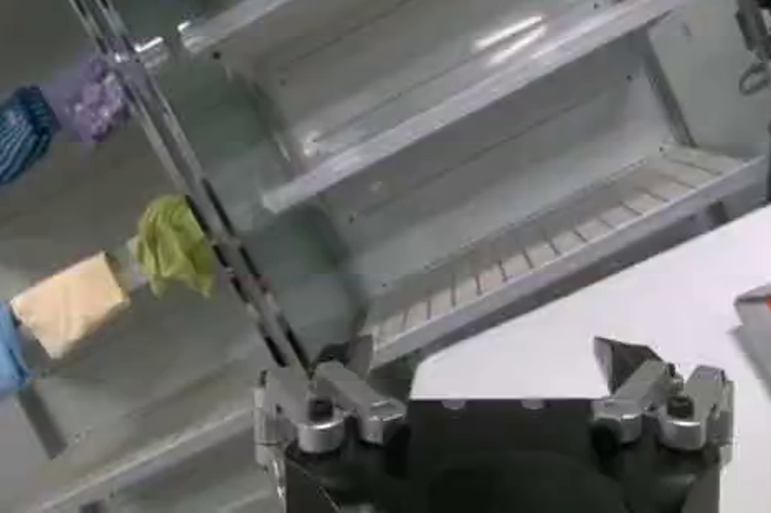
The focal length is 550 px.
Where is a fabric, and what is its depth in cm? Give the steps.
Pixel: (172, 249)
Endpoints: (149, 207), (191, 287)
Apparent size = √((191 − 149)² + (287 − 207)²) = 90 px
Real size ≈ 17.9 cm
Distance = focal length × real size ÷ apparent size = 550 × 17.9 ÷ 90 = 109.4 cm
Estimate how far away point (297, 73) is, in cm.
137.7
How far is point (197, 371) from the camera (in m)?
1.499
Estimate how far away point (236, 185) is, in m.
1.046
